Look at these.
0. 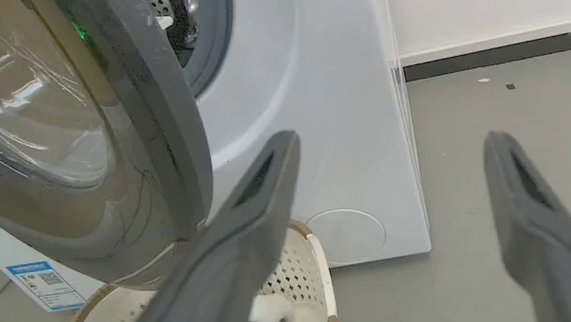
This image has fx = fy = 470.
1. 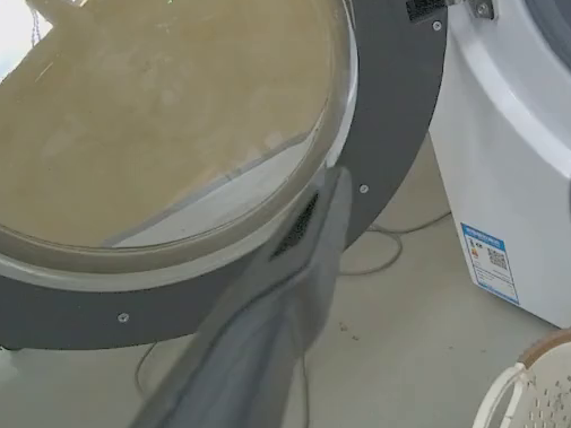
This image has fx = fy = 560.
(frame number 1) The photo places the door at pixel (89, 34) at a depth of 14.6 in.
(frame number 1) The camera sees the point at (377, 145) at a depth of 18.0 in.
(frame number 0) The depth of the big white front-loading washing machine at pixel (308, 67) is 18.8 in.
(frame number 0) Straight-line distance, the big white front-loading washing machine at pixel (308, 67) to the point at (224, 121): 5.1 in.
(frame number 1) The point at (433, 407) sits 25.5 in from the camera.
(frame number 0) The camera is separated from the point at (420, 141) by 34.2 in.
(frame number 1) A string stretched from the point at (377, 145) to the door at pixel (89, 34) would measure 8.5 in.
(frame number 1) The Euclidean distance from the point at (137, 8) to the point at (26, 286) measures 8.4 in.
